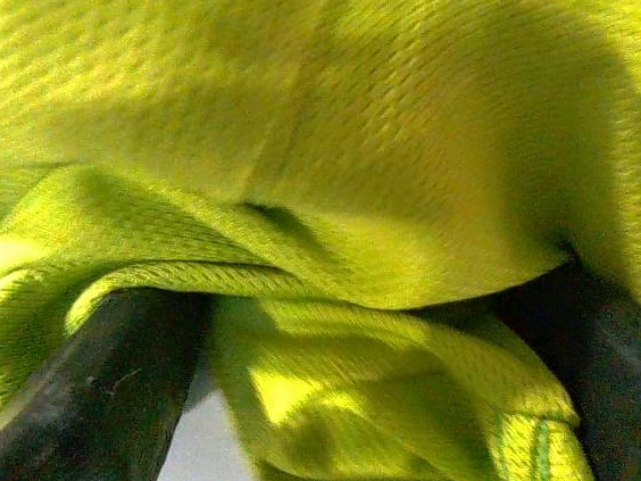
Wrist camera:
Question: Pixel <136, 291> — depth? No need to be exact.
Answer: Approx. 7cm

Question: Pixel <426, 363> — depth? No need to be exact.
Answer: Approx. 7cm

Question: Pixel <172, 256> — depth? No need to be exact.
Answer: Approx. 7cm

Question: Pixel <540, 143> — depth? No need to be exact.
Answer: Approx. 7cm

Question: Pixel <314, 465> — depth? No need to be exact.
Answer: Approx. 8cm

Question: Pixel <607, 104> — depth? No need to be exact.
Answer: Approx. 6cm

